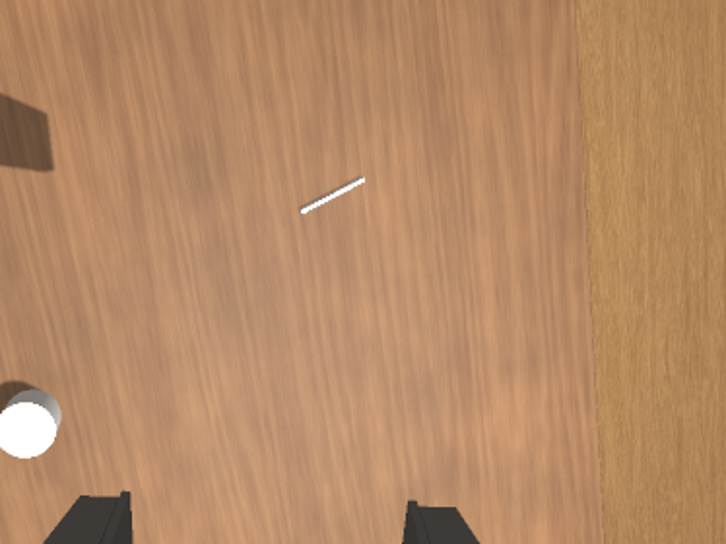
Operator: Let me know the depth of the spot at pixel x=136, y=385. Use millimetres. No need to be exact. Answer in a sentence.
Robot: In camera coordinates, the spot at pixel x=136, y=385 has a depth of 310 millimeters.
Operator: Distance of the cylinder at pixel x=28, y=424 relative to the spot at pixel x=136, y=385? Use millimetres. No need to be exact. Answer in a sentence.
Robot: The vector from the spot at pixel x=136, y=385 to the cylinder at pixel x=28, y=424 has a length of 53 millimeters.
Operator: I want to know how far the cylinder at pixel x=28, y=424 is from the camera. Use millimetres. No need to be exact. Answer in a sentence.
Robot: The cylinder at pixel x=28, y=424 is at a depth of 275 millimeters.
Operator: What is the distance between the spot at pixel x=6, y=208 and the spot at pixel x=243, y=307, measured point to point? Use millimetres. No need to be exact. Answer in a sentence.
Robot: Measured in 3D, the distance from the spot at pixel x=6, y=208 to the spot at pixel x=243, y=307 is 116 millimeters.
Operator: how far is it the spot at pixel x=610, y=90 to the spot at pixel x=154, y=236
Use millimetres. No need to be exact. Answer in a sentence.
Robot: The spot at pixel x=610, y=90 and the spot at pixel x=154, y=236 are 1208 millimeters apart.
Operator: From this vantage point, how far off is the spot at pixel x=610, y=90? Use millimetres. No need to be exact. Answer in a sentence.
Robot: Along the camera's viewing axis, the spot at pixel x=610, y=90 is 1337 millimeters out.
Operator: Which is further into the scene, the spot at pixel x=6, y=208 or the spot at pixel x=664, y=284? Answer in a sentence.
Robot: Of the spot at pixel x=6, y=208 and the spot at pixel x=664, y=284, the camera is farther from the spot at pixel x=664, y=284.
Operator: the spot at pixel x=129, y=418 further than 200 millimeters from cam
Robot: Yes
